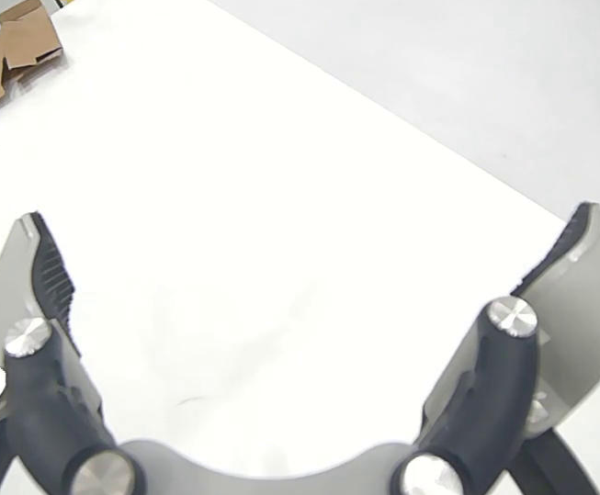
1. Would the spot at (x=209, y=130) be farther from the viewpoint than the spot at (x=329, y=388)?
yes
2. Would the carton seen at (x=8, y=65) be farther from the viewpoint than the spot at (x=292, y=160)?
yes
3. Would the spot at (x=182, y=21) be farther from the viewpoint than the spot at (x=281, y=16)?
no
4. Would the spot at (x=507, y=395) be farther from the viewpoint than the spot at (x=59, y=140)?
no
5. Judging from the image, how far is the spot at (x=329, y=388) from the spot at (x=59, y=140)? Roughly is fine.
16 in
